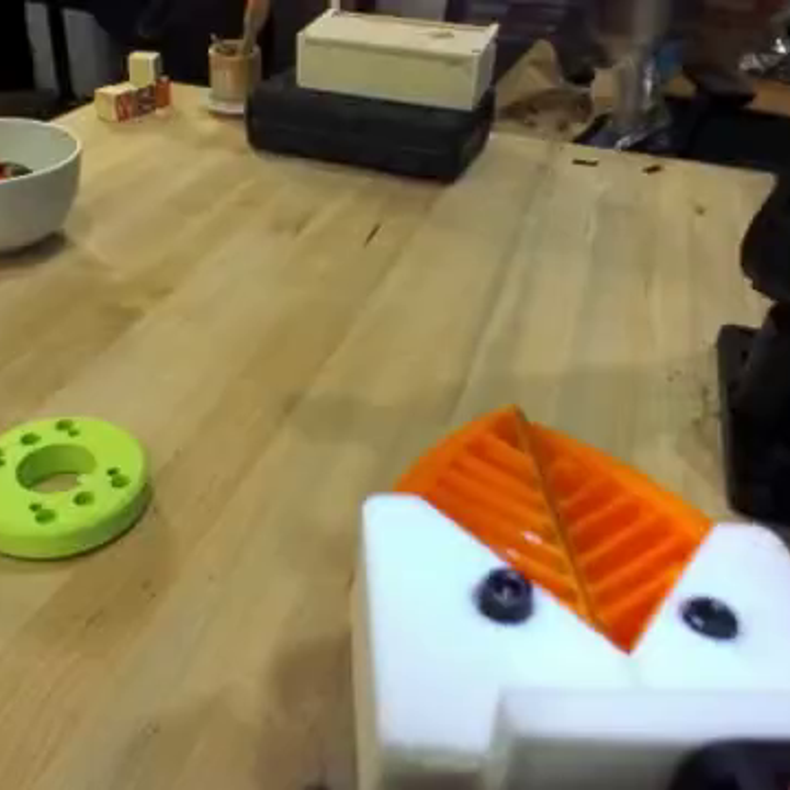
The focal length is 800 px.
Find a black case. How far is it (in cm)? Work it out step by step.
Pixel: (415, 141)
Endpoints: (246, 116), (485, 137)
Span in pixels = sqrt((485 - 246)^2 + (137 - 116)^2) = 240 px
Real span: about 24.6 cm
Distance from the camera = focal length * real span / span in pixels = 800 * 24.6 / 240 = 82.0 cm
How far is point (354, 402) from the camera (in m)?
0.486
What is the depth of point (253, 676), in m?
0.327
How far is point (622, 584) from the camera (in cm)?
12.7
